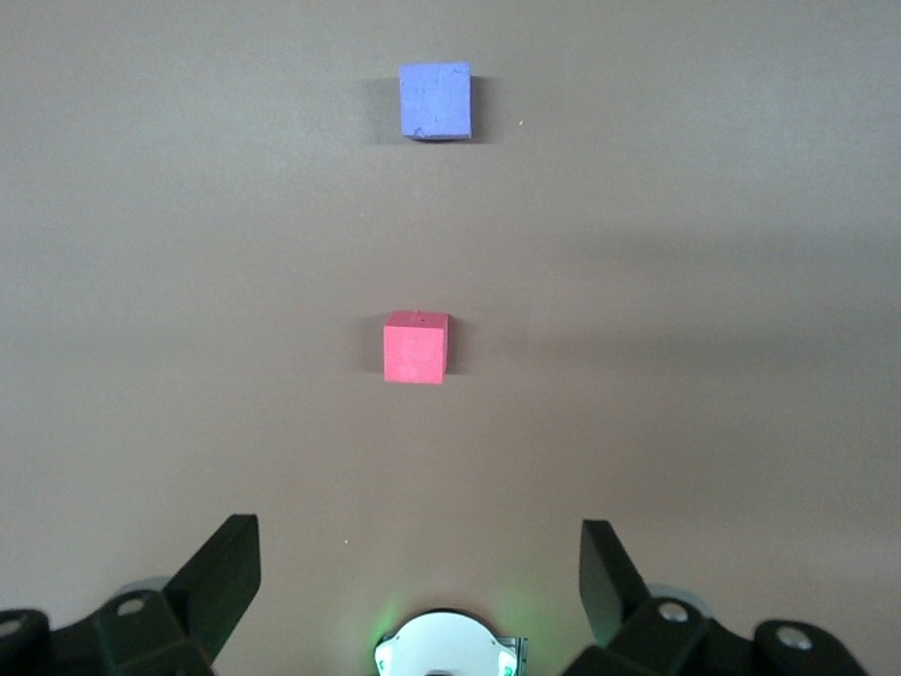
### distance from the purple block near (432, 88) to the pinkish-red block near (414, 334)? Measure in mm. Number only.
225

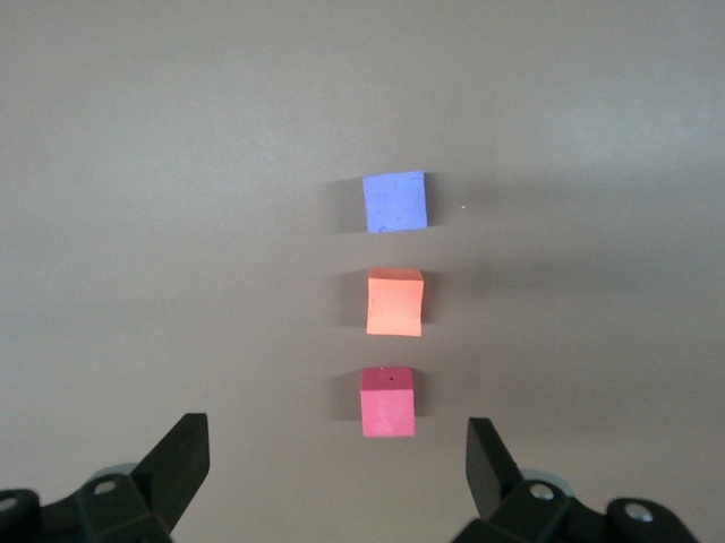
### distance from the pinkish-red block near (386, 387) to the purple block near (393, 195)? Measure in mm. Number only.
217

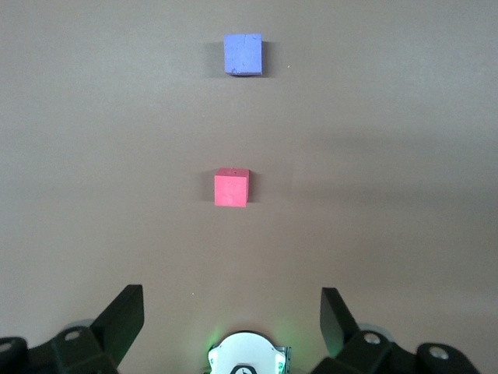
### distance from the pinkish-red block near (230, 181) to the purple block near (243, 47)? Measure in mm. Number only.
227

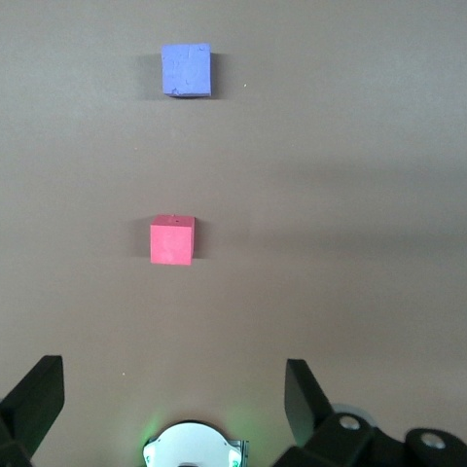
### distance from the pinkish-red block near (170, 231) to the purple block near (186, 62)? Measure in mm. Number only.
224

